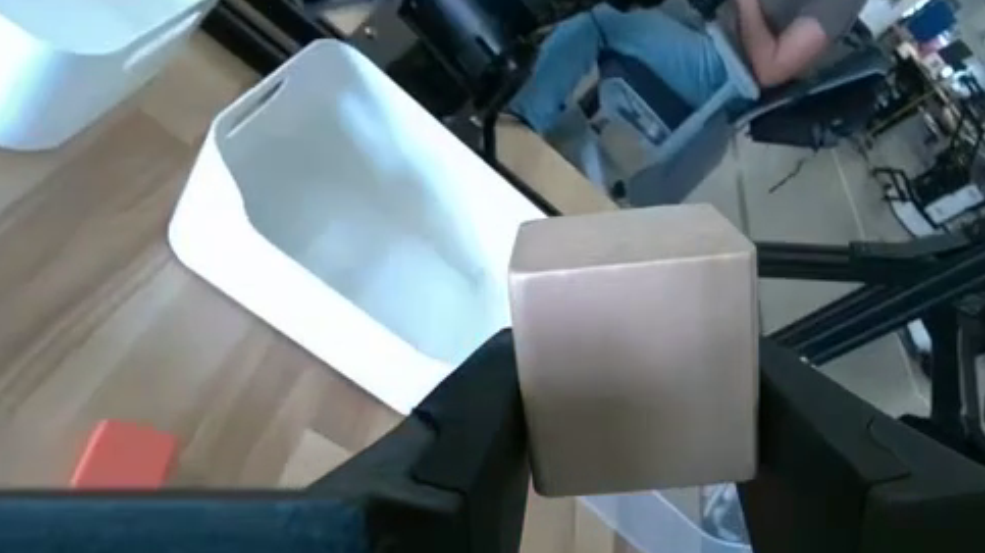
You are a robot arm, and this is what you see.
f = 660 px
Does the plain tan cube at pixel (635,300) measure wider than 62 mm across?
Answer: no
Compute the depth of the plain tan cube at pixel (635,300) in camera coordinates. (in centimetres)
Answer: 8.4 cm
